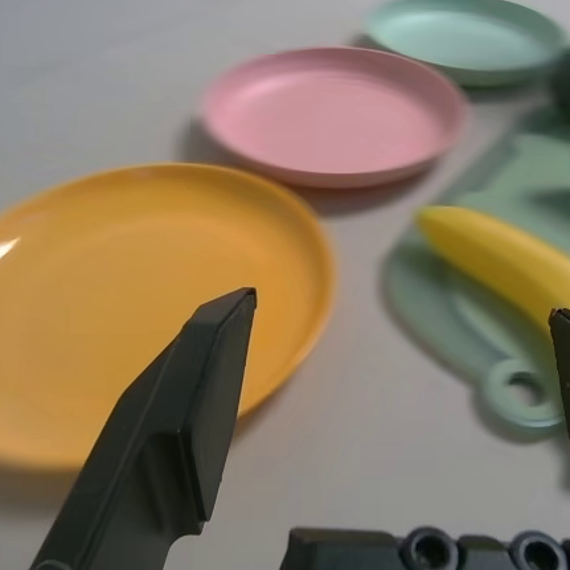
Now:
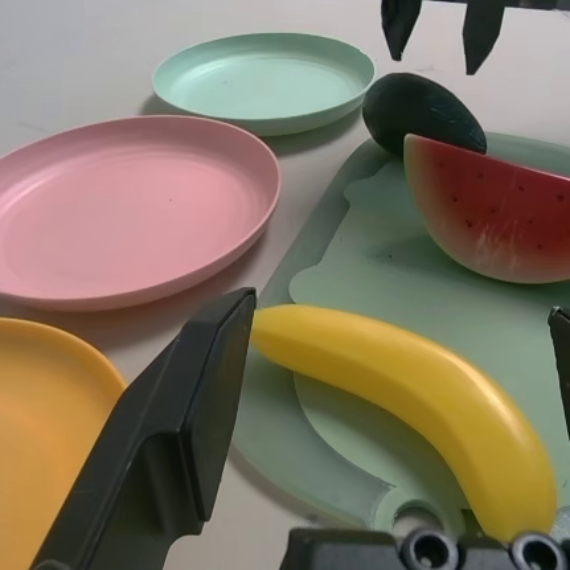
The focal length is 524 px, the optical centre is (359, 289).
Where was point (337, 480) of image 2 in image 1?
[464, 346]
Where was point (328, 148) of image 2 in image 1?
[508, 104]
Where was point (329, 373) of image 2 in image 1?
[479, 265]
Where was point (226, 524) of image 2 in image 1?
[376, 351]
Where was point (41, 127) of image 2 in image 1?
[272, 44]
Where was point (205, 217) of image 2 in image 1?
[395, 137]
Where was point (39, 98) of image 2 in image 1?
[271, 21]
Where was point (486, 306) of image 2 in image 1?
out of view
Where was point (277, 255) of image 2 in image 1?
[447, 179]
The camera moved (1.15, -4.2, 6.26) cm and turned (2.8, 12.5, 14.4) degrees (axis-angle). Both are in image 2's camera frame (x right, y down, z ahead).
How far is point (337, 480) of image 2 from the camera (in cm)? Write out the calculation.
Match in image 1: (464, 346)
Lens distortion: small
With the camera's turn undone = (464, 346) rotated by (-2.8, -12.5, -14.4) degrees = (364, 357)
Shift in y = 357 - 480 = -123 px
Pixels from centre = 357 - 289 = 68 px
Depth = (focal length × move down - pixels from centre × move ahead) / shift = (524 × (-4.2) - 68 × 6.26) / (-123) = (-2200.8 - 425.68) / (-123) = -2626.48 / (-123) = 21.4 cm
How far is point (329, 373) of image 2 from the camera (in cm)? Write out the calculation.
Match in image 1: (479, 265)
Lens distortion: small
With the camera's turn undone = (479, 265) rotated by (-2.8, -12.5, -14.4) degrees = (357, 277)
Shift in y = 277 - 373 = -96 px
Pixels from centre = 277 - 289 = -12 px
Depth = (focal length × move down - pixels from centre × move ahead) / shift = (524 × (-4.2) - (-12) × 6.26) / (-96) = (-2200.8 - (-75.12)) / (-96) = -2125.68 / (-96) = 22.1 cm
